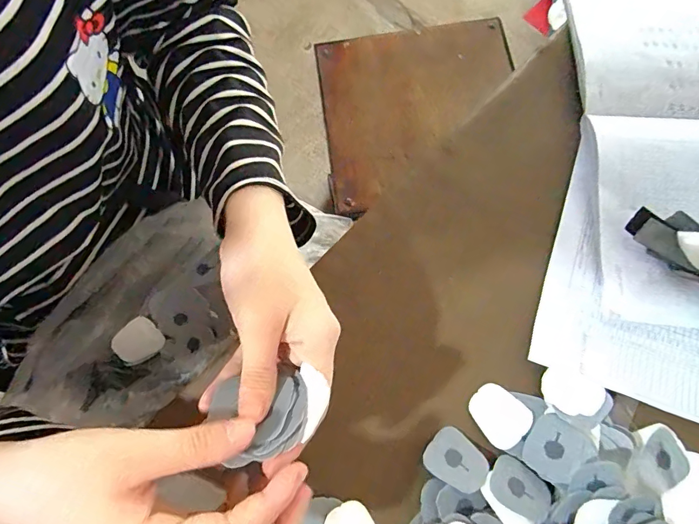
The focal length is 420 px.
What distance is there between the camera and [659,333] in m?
0.302

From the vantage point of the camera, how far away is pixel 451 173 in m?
0.349

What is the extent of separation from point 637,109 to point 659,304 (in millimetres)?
159

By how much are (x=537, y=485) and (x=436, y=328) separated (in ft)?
0.386

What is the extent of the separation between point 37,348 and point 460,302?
352mm

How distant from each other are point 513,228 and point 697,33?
23.1cm

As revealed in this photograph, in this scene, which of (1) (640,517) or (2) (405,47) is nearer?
(1) (640,517)

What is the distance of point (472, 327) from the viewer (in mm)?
308

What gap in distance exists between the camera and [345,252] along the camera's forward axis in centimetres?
32.5

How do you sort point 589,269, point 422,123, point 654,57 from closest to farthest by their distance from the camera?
point 589,269
point 654,57
point 422,123

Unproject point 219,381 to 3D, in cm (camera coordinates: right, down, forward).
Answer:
(-7.7, 7.1, 25.2)

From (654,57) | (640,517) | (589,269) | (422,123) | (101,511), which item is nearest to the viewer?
(101,511)

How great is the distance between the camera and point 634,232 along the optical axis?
307 millimetres

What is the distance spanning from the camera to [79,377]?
1.222 feet

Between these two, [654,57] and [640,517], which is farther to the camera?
[654,57]

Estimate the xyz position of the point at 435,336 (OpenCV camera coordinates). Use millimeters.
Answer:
(63, 55, 310)

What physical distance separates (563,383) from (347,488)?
16.3 centimetres

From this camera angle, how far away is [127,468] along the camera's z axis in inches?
7.67

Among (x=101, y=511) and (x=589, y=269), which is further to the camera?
(x=589, y=269)

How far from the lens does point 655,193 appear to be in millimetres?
316

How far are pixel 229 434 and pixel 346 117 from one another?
51.8 cm

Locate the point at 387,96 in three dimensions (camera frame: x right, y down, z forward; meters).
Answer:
(0.055, -0.241, 0.617)

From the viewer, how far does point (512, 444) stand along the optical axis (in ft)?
0.939
